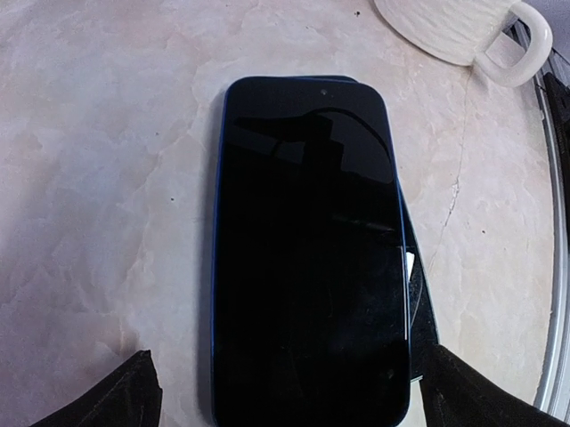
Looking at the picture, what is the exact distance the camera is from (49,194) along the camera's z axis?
114 mm

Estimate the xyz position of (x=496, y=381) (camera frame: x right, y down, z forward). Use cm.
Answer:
(11.0, 8.8, 12.3)

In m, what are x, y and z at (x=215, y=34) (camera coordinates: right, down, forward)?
(-0.041, -0.104, 0.159)

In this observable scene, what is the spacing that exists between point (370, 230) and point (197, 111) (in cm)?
9.5

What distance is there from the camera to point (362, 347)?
0.354 feet

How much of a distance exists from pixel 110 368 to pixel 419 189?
160 millimetres

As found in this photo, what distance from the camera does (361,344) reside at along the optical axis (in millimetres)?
108

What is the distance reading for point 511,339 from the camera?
0.432 ft

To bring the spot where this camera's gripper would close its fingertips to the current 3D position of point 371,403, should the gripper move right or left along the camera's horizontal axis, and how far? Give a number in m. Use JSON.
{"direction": "right", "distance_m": 0.031}

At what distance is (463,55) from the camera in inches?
7.08

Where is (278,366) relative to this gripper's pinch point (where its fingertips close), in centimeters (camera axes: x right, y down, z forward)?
(-0.4, 0.3, 0.8)

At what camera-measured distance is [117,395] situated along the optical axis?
0.067 meters

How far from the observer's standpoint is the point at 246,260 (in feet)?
0.368

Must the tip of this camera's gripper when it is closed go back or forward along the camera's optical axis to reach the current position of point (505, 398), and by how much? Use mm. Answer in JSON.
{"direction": "back", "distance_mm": 40}

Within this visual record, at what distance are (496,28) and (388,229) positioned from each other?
0.552ft

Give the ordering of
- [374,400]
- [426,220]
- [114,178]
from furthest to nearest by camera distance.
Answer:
[426,220]
[114,178]
[374,400]

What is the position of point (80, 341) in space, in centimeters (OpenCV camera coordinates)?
(-8.1, 5.0, 9.8)

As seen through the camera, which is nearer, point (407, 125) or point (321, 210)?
point (321, 210)

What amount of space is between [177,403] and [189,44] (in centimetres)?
17.6

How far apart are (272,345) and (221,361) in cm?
1.9

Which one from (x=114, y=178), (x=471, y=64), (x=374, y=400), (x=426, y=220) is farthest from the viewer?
(x=471, y=64)

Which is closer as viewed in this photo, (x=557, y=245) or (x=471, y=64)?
(x=557, y=245)

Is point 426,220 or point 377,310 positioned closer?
point 377,310

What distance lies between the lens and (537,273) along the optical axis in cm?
14.9

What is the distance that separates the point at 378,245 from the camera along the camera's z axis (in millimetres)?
121

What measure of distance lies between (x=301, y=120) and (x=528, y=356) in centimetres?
18.1

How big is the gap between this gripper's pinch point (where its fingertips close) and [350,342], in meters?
0.027
